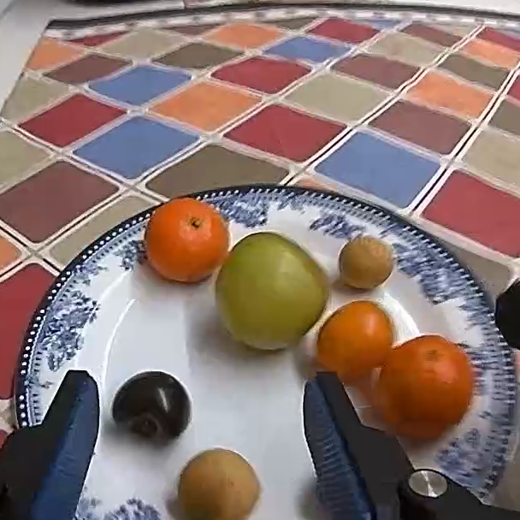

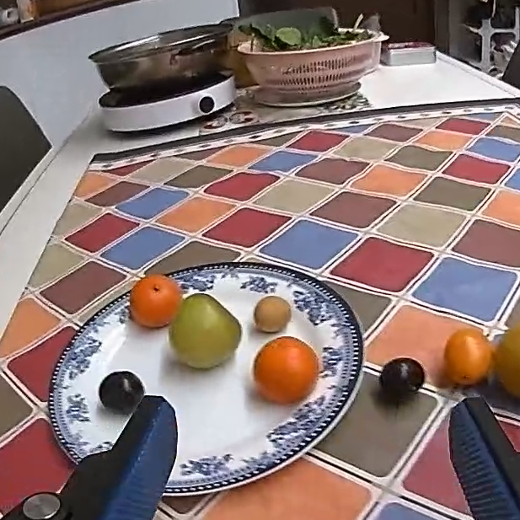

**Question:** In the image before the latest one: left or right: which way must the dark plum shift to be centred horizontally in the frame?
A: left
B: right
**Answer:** B: right

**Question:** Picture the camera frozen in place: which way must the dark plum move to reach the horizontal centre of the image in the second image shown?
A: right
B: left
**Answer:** B: left

